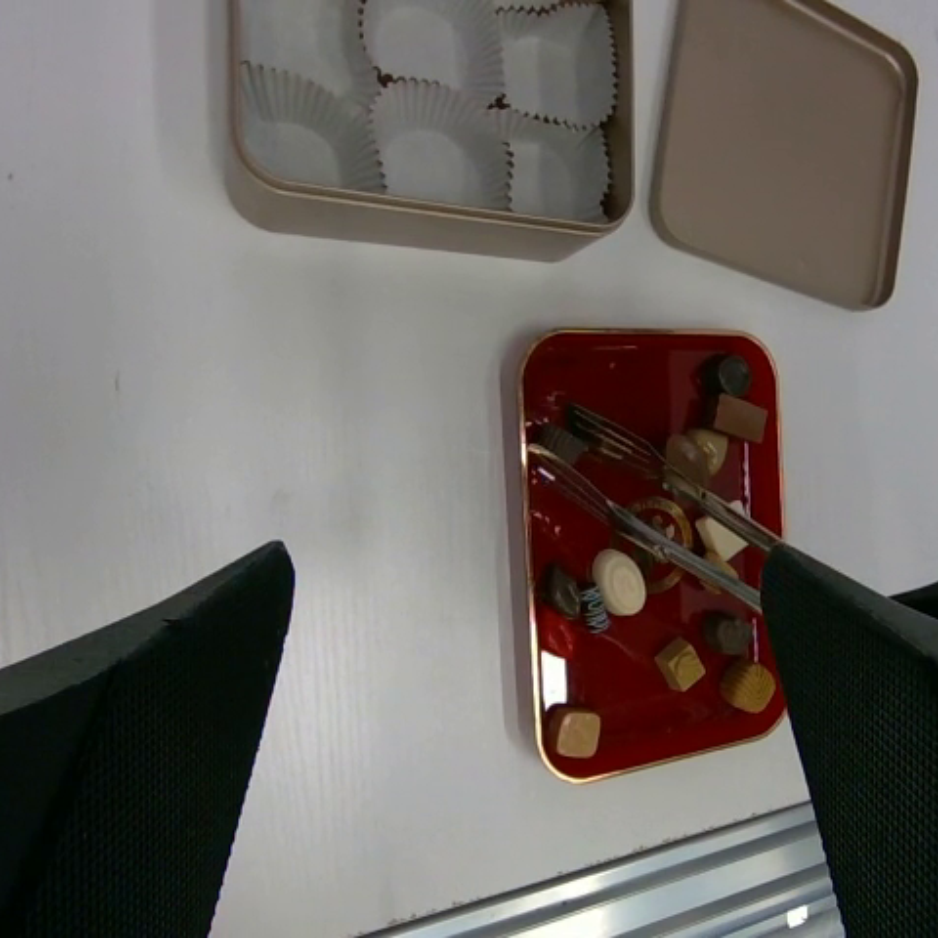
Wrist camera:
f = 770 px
If I wanted my jaws lined up with the chocolates at (620, 579), how far would I slide sideways in centimetres? Round it.
right: 5 cm
Do you know how far the fingertips are from the tray at (538, 589) in centimetres? Round it.
around 26 cm
What is the depth value of the chocolates at (620, 579) in centimetres? Round it.
around 42 cm
